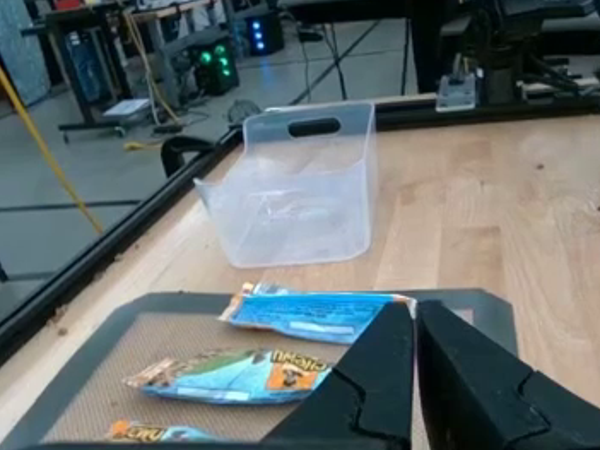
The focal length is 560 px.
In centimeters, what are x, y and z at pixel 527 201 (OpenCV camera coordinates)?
(20.8, -2.2, 48.7)

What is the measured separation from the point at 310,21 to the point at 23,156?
12.100ft

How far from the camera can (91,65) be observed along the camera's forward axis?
4.30 m

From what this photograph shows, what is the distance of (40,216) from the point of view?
10.370 ft

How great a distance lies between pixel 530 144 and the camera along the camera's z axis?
0.60 meters

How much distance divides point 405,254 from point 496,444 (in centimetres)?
39.4

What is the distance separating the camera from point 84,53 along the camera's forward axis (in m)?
4.25

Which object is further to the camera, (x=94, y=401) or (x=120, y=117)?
(x=120, y=117)

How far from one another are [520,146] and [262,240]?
32.4 centimetres

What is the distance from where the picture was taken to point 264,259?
47.8 centimetres

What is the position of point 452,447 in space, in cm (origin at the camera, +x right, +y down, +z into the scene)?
(2.2, 3.2, 7.8)

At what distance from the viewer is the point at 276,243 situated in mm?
471

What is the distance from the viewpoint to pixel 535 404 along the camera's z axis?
0.06 metres

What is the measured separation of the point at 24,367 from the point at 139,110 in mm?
4186

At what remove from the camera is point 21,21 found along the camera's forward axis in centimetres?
506.4

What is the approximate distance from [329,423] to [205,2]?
16.398ft

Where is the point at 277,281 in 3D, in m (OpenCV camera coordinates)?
(-0.017, 0.045, 0.451)

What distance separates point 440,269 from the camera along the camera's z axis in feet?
1.37

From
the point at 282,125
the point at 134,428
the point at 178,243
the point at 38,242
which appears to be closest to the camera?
the point at 134,428

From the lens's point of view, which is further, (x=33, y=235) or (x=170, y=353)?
(x=33, y=235)

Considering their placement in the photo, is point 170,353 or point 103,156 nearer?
point 170,353

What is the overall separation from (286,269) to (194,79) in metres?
4.50

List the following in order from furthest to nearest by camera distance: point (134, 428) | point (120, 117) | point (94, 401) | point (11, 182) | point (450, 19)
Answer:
1. point (120, 117)
2. point (11, 182)
3. point (450, 19)
4. point (94, 401)
5. point (134, 428)
